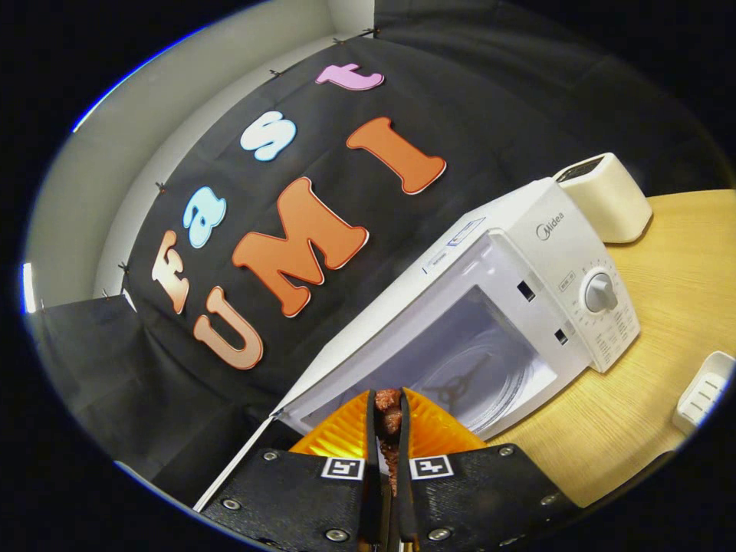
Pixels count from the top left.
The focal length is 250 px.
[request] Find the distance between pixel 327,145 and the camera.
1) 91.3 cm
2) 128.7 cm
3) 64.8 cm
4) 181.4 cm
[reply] 3
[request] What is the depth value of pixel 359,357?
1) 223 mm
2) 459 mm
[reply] 1
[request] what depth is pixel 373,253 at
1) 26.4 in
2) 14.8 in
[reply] 1
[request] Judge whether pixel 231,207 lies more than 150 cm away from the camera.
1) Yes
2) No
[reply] 2
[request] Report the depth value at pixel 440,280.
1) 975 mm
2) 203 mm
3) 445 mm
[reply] 2
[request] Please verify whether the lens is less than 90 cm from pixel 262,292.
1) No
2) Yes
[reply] 2
